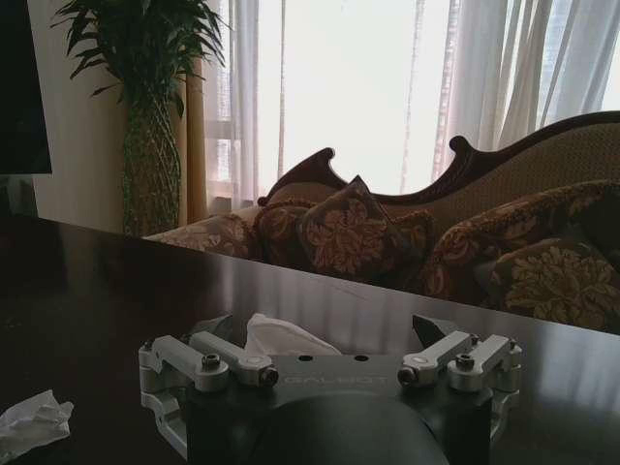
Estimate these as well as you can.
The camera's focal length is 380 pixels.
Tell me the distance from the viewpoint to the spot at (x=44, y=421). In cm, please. 19.7 cm or so.
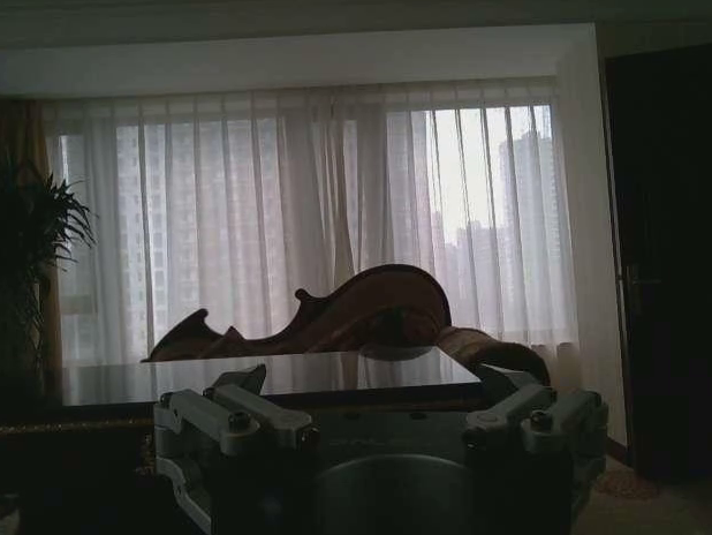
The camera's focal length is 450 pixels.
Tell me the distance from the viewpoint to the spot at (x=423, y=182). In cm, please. 310.7 cm or so.
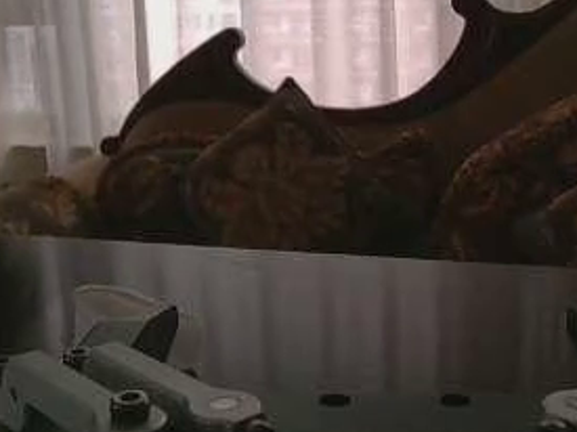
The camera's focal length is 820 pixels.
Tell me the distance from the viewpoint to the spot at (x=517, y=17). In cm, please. 165.9 cm or so.
